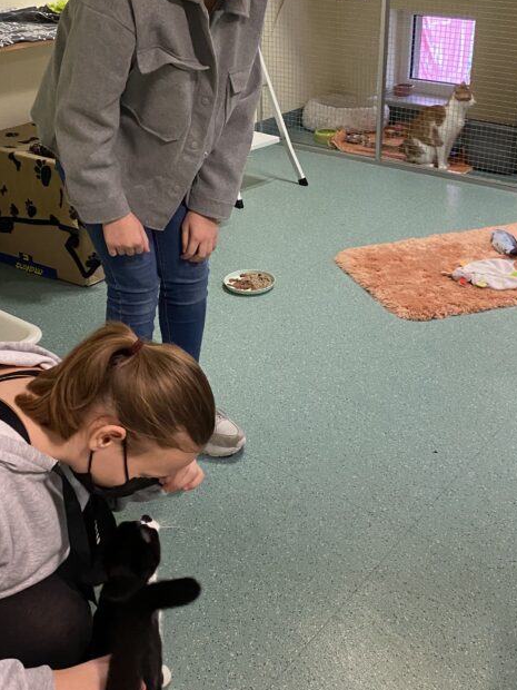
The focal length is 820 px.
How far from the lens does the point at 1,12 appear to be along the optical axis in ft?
8.78

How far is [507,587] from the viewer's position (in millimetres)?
1544

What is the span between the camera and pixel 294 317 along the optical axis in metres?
2.45

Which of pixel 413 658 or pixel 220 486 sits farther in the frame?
pixel 220 486

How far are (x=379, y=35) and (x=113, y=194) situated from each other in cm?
262

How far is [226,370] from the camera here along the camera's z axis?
7.23 ft

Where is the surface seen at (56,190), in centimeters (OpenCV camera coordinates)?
(-62, -48, 250)

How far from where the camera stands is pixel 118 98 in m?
1.32

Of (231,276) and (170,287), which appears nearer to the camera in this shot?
(170,287)

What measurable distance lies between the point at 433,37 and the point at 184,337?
2.94m

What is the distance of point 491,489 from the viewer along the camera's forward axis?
178 centimetres

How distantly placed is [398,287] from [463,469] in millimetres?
893

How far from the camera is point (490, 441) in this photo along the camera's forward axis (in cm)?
193

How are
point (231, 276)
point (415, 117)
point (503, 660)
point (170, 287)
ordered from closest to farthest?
1. point (503, 660)
2. point (170, 287)
3. point (231, 276)
4. point (415, 117)

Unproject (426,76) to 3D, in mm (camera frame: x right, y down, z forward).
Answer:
(868, -1388, 4140)

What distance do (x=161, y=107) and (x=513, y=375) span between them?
1264mm

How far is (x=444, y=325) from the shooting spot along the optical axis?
2.42 metres

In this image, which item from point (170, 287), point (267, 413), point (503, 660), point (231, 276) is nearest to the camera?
point (503, 660)

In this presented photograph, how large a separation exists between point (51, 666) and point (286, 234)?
2.15m

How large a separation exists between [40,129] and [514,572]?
1.21 meters

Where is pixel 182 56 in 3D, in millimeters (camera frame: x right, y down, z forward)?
(-125, -476, 1323)

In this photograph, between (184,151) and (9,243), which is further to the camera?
(9,243)

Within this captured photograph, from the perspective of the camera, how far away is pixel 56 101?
140 cm
